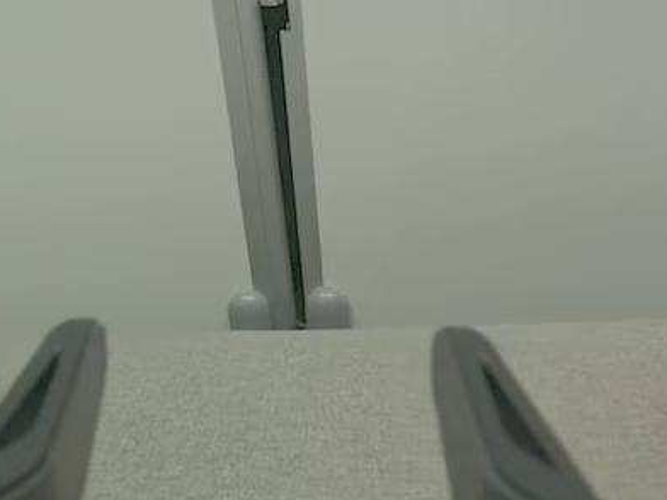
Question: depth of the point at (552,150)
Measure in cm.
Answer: The depth is 67.4 cm.

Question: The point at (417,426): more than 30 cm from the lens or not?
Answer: yes

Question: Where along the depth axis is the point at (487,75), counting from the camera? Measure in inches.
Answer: That's 25.8 in.

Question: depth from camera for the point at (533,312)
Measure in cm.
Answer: About 73.6 cm from the camera.

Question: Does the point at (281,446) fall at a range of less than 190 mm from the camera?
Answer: no

